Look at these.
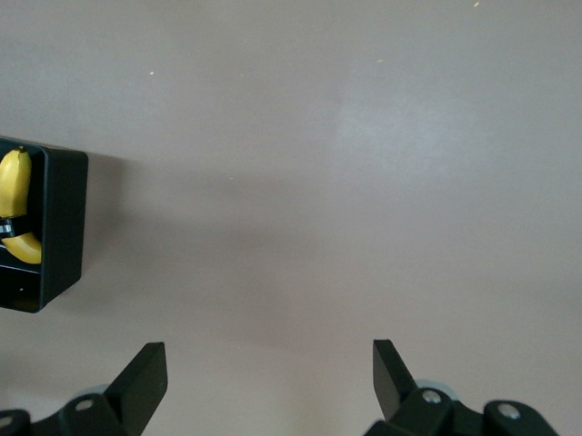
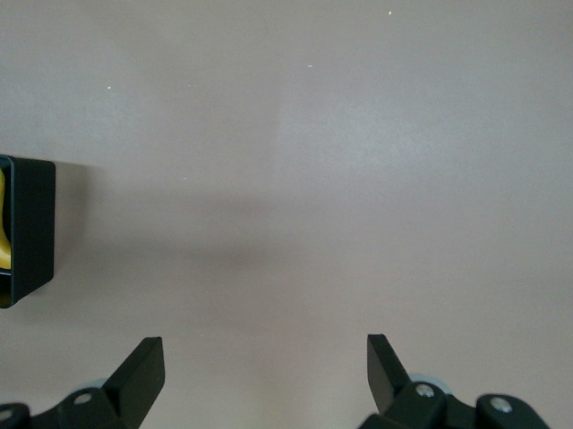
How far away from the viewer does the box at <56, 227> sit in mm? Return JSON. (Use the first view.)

{"estimate_mm": 502}

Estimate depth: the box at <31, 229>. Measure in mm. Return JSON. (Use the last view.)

{"estimate_mm": 559}

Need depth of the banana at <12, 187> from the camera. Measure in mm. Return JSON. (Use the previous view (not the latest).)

{"estimate_mm": 517}

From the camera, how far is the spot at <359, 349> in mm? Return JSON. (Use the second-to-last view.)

{"estimate_mm": 593}

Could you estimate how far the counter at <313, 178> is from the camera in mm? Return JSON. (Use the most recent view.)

{"estimate_mm": 589}

